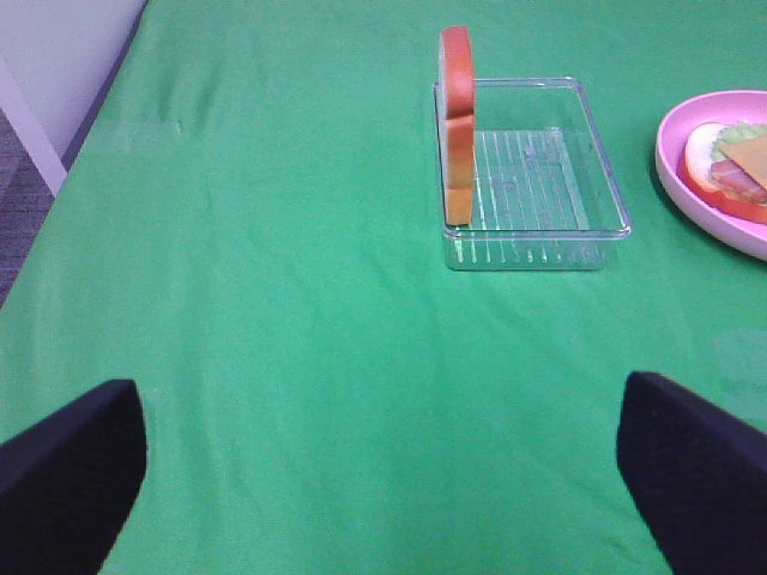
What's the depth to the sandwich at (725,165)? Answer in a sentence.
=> The sandwich at (725,165) has a depth from the camera of 488 mm.
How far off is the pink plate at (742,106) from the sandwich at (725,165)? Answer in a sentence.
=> The estimated distance from the pink plate at (742,106) to the sandwich at (725,165) is 112 mm.
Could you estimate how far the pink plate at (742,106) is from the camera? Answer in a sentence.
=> In this image, the depth of the pink plate at (742,106) is roughly 558 mm.
